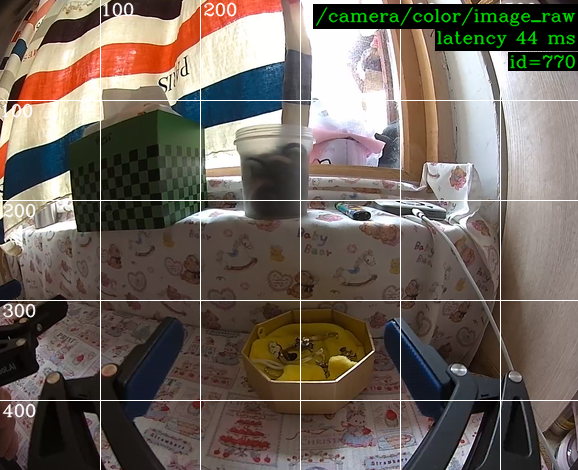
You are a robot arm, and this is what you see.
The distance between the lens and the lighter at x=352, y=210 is 26 centimetres.
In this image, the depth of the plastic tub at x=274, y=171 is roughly 25 centimetres.
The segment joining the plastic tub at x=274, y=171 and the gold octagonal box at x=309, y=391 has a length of 21 centimetres.
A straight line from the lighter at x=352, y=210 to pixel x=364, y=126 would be 24 centimetres long.
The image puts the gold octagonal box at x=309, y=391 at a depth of 15 centimetres.
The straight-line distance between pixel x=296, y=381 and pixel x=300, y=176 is 20 centimetres.
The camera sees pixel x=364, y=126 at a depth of 40 centimetres.
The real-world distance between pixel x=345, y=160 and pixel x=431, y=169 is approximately 16 centimetres.
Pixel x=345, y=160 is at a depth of 41 centimetres.
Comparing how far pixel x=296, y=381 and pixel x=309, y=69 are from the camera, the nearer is pixel x=296, y=381.
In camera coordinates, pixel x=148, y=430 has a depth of 12 centimetres.
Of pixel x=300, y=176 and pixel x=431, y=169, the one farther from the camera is pixel x=431, y=169.
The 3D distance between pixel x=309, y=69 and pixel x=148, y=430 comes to 39 centimetres.
